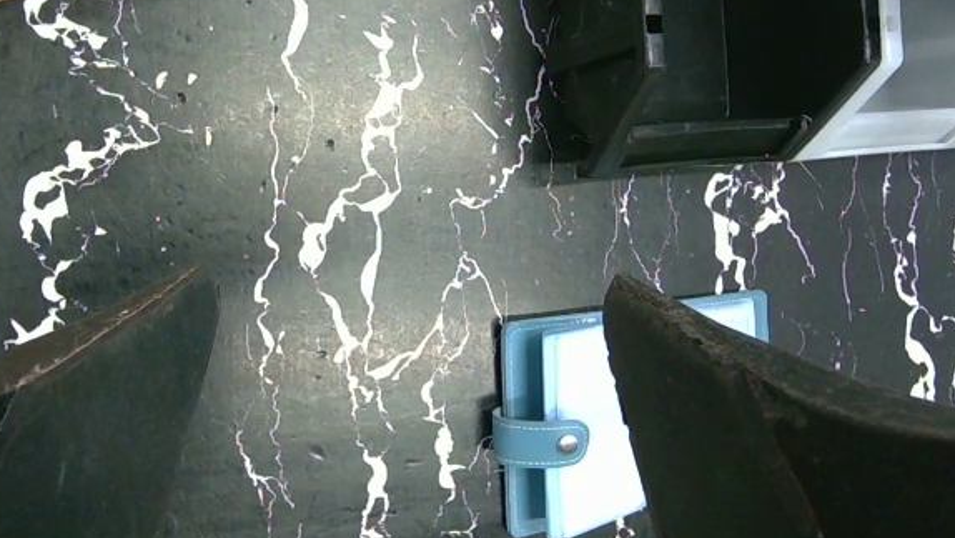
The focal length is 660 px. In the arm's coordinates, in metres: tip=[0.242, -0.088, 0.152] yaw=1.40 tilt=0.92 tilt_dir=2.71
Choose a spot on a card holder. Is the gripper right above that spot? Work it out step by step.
Card holder: at (533, 443)
Where the gripper would land: (309, 247)
Gap right in the image ~ 0.094 m
Gap up in the image ~ -0.087 m
Image right, in the arm's axes = (cos(yaw), sin(yaw)) = (cos(1.40), sin(1.40)) = (0.170, 0.985)
Image up, in the arm's axes = (-sin(yaw), cos(yaw)) = (-0.985, 0.170)
Move = gap right * image right + gap up * image up = 0.094 * (0.170, 0.985) + (-0.087) * (-0.985, 0.170) = (0.102, 0.078) m
Target = tip + move = (0.242, -0.088) + (0.102, 0.078) = (0.344, -0.010) m
Distance to move = sqrt(0.102**2 + 0.078**2) = 0.128 m
Lined up (within 0.02 m)? 0.128 >= 0.02, so no
